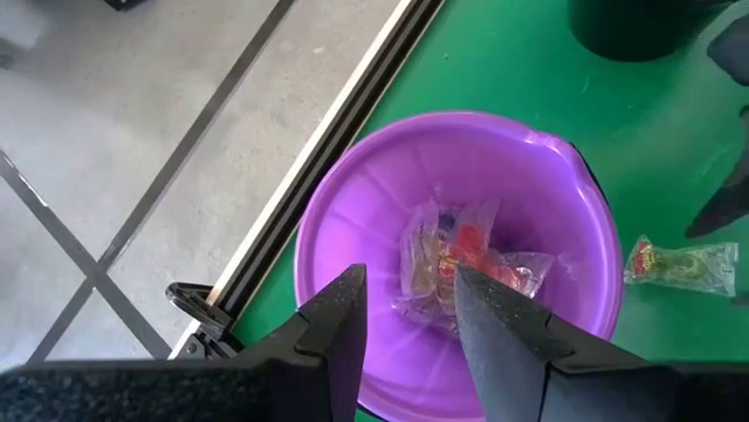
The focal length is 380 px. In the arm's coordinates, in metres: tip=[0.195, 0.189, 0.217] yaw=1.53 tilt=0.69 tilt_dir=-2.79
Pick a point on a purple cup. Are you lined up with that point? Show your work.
Purple cup: pixel (398, 176)
Where the gripper would land, going straight down: (472, 310)
Error right in the picture ≈ -0.035 m
Error up in the picture ≈ 0.084 m
Picture right, in the arm's axes = (cos(yaw), sin(yaw)) = (cos(1.53), sin(1.53)) = (0.041, 0.999)
Picture up, in the arm's axes = (-sin(yaw), cos(yaw)) = (-0.999, 0.041)
Move = error right × picture right + error up × picture up = -0.035 × (0.041, 0.999) + 0.084 × (-0.999, 0.041) = (-0.085, -0.032) m
Target = tip + move = (0.195, 0.189) + (-0.085, -0.032) = (0.110, 0.157) m
Distance to move = √((-0.085)² + (-0.032)²) = 0.091 m
Lined up (within 0.02 m)? 0.091 ≥ 0.02, so no
